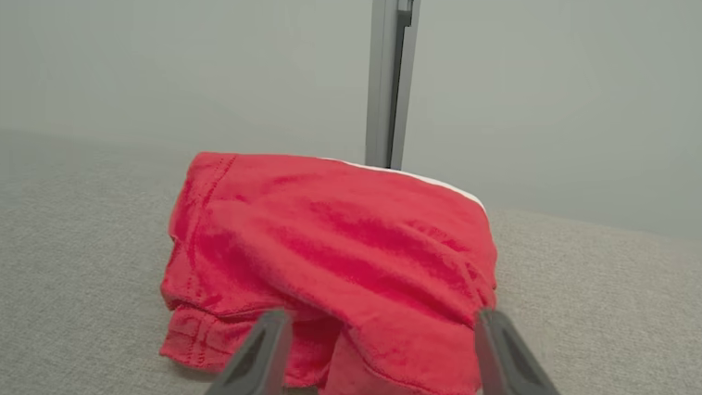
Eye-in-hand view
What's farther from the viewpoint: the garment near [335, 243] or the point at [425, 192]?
point at [425, 192]
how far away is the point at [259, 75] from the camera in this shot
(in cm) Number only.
80.0
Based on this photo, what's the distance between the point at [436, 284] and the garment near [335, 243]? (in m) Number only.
0.050
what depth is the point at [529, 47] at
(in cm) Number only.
66.5
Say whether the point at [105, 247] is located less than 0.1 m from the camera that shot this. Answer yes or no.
no
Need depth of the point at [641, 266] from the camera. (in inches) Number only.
12.6
